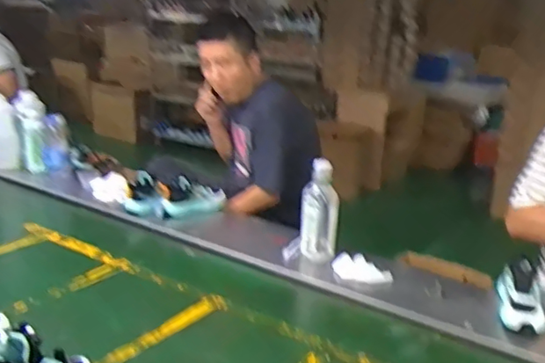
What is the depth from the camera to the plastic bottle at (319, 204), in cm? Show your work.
Edges: (323, 157), (316, 262)
Physical span across the line of sight: about 26.0 cm
Span in pixels = sqrt((323 - 316)^2 + (262 - 157)^2) = 105 px
Focal length: about 560 px
Depth = focal length * physical span / span in pixels = 560 * 26.0 / 105 = 138.7 cm
